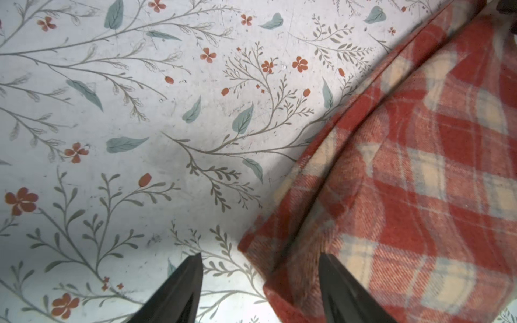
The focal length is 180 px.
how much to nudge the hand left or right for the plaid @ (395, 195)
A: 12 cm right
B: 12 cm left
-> A: 12 cm right
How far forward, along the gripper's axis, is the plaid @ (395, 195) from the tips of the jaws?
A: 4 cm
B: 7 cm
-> B: 7 cm
